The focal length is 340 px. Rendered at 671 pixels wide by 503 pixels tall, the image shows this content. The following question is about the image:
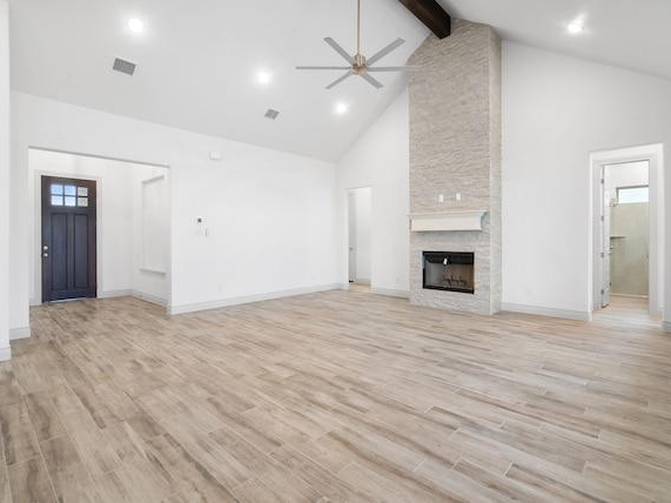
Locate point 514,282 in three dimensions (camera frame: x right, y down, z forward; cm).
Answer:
(298, 52, 583)

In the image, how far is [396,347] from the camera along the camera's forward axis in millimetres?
3900

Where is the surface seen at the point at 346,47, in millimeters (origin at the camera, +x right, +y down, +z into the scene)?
(163, -3366, 5611)

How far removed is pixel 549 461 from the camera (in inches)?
75.8

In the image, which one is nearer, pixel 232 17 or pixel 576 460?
pixel 576 460

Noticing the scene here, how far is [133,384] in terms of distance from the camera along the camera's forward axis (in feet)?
9.34

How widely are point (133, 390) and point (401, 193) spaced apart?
19.7 ft

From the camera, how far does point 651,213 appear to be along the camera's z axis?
212 inches

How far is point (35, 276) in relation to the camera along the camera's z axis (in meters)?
6.28

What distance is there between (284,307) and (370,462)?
14.8 feet

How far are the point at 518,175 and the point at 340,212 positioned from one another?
4088 millimetres

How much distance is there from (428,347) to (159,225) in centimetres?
559

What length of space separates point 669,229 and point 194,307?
7.00 metres

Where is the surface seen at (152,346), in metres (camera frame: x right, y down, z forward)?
(-2.17, 1.12, 3.91)

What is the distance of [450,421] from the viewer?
233 centimetres

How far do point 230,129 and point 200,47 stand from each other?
1.68 meters

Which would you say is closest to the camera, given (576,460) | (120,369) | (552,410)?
(576,460)

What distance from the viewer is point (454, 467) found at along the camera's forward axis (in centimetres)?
186

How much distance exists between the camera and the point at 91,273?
704 centimetres

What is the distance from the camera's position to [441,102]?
19.5 feet

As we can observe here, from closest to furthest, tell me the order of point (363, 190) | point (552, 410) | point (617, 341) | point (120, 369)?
point (552, 410) → point (120, 369) → point (617, 341) → point (363, 190)

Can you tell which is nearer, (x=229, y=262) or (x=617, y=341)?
(x=617, y=341)

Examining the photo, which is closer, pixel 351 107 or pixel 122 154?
pixel 122 154
